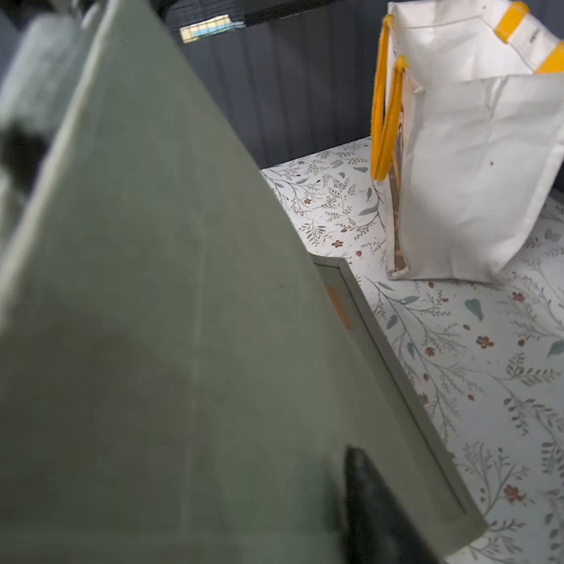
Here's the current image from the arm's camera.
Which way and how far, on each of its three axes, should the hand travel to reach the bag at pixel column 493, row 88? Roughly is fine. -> 7 inches right, 4 inches up and 11 inches forward
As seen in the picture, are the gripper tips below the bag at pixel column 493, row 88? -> yes
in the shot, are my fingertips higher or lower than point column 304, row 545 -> higher
